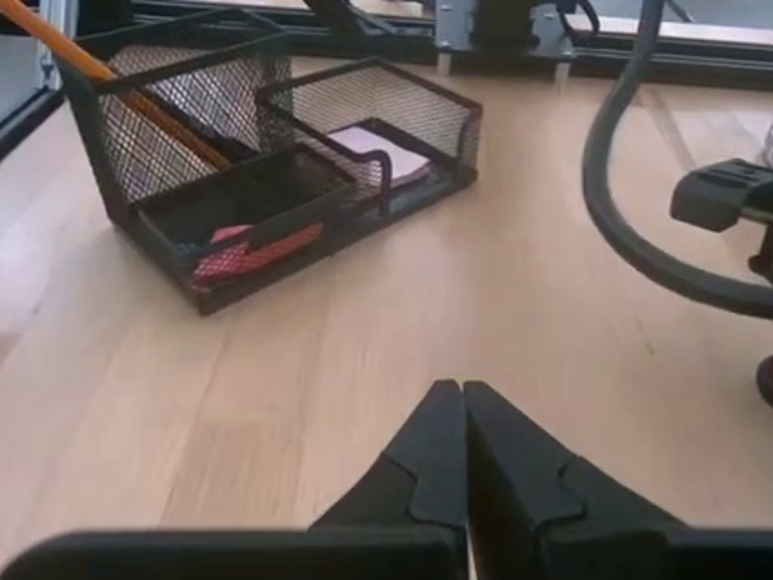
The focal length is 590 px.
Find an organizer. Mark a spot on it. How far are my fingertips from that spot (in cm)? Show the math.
Where the fingertips would meet: at (464, 419), depth ≈ 10.9 cm
Organizer: at (188, 208), depth ≈ 32.1 cm
Forward = object depth - fingertip depth = 32.1 - 10.9 = 21.2 cm
Right of the fingertips ≈ -13.0 cm
Down from the fingertips ≈ -7.9 cm
Straight-line distance = √(forward² + right² + down²) = √(21.2² + (-13.0)² + (-7.9)²) = 26.1 cm
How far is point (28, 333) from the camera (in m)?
0.276
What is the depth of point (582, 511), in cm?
6.1
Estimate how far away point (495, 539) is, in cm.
7.9
